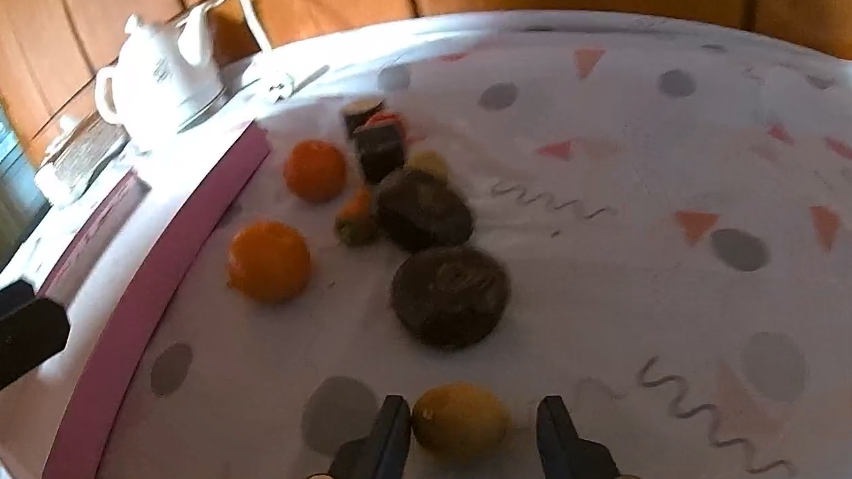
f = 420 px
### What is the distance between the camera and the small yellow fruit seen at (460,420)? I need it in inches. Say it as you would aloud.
four inches

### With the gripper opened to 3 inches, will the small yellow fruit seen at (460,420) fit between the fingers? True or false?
true

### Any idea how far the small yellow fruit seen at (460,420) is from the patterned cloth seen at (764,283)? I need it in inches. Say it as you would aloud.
six inches

